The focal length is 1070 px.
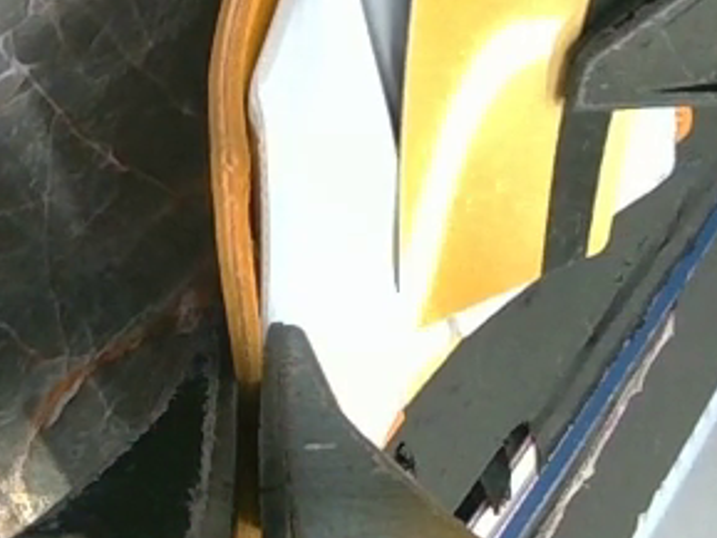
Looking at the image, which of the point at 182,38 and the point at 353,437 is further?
the point at 182,38

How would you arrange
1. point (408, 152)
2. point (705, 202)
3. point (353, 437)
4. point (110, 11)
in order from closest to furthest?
point (353, 437), point (110, 11), point (408, 152), point (705, 202)

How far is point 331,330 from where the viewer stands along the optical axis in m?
0.18

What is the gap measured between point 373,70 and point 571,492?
0.14 m

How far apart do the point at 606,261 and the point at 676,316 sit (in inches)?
1.67

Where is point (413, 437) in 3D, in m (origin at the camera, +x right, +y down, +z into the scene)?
(0.010, 0.033, 0.216)

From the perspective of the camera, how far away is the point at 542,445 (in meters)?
0.26

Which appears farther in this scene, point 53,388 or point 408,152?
point 408,152

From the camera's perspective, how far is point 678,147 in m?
0.29

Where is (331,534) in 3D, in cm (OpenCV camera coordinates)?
(-0.2, 2.0, 8.1)

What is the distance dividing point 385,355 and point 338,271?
26 millimetres

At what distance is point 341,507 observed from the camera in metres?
0.09

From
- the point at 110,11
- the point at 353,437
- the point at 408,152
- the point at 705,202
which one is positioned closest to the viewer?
the point at 353,437

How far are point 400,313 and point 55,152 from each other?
0.257ft

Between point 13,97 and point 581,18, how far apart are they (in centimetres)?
10.0

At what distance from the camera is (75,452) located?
0.482 feet

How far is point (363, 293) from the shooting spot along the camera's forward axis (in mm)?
182

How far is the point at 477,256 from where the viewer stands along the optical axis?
200 millimetres

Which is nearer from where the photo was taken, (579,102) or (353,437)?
(353,437)

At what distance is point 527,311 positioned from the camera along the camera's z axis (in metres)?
0.24

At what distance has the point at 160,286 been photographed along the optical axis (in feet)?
0.50

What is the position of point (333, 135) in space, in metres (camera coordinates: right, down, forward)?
(-0.004, -0.021, 0.165)
